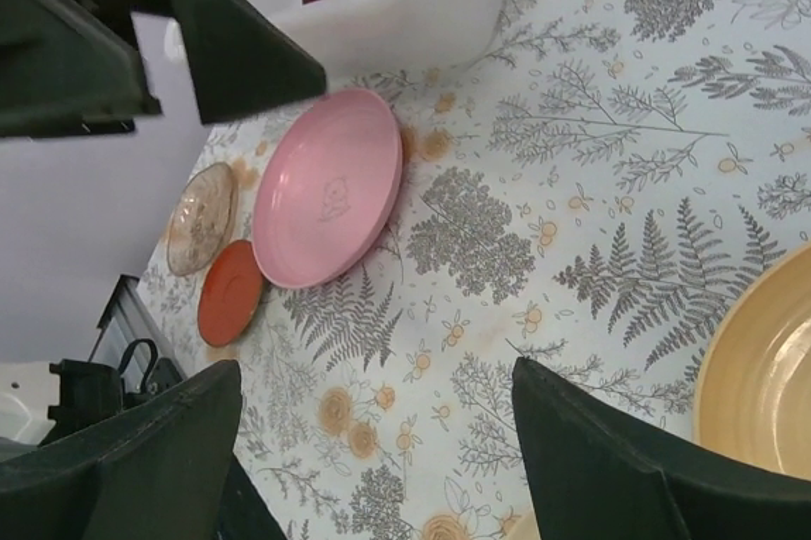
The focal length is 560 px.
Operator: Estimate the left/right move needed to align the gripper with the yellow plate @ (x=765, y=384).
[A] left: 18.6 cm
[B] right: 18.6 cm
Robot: [B]
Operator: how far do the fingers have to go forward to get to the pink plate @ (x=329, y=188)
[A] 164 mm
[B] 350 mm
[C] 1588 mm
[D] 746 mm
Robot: [B]
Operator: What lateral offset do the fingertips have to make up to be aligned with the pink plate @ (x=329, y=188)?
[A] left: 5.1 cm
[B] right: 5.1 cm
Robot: [A]
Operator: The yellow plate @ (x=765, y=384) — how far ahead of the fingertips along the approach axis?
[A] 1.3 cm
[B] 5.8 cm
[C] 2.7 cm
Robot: [B]
